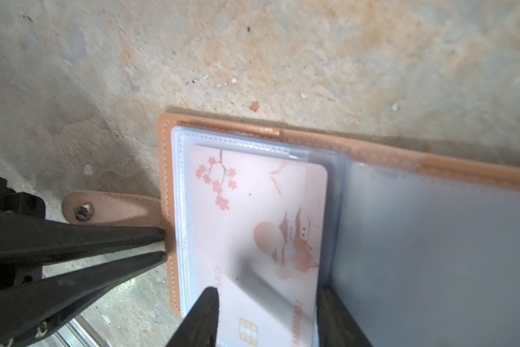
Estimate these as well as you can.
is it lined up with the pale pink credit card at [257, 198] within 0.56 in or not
no
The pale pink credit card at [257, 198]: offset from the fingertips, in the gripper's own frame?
0.1 in to the left, then 1.2 in up, then 0.7 in forward
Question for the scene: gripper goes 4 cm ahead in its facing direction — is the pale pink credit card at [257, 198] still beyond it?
no
